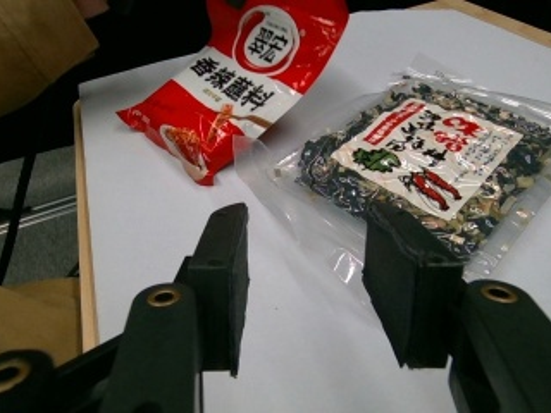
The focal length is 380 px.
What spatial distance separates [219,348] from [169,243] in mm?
204

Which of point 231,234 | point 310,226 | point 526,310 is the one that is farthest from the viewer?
point 310,226

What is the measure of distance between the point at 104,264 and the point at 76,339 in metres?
0.09

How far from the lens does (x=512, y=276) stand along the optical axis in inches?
8.80

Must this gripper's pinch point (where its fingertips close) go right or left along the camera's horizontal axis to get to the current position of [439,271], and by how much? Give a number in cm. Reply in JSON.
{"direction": "right", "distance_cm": 2.3}

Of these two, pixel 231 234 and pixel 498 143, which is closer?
pixel 231 234

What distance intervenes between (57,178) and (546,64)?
1501mm

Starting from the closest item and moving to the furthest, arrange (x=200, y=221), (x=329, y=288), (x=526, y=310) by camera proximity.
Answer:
1. (x=526, y=310)
2. (x=329, y=288)
3. (x=200, y=221)

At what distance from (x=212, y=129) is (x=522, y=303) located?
29.0 centimetres

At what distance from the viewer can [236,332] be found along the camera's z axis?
75mm

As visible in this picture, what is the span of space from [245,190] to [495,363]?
251mm

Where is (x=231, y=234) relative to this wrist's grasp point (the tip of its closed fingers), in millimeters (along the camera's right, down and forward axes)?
(-19, 0, -27)

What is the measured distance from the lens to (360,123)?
0.32 m

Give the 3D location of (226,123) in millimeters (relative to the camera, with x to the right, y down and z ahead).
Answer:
(-43, -73, 328)

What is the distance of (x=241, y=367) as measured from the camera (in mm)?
201

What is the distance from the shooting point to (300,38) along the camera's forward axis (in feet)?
1.07

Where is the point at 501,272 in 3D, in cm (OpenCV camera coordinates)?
(13.7, 4.0, 22.6)

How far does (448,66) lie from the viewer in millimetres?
401

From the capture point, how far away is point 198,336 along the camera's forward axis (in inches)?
2.39

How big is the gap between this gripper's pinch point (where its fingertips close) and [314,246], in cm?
13.2

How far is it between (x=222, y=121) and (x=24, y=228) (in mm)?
1202

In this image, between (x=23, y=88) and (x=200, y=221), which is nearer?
(x=200, y=221)

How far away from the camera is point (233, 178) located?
0.31 meters

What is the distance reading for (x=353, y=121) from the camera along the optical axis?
0.33 m

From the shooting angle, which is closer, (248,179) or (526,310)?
(526,310)

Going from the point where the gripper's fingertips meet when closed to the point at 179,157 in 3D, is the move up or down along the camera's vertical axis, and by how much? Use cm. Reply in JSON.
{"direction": "up", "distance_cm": 5.0}

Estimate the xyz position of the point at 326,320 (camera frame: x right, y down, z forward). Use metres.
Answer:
(0.029, 0.066, 0.215)
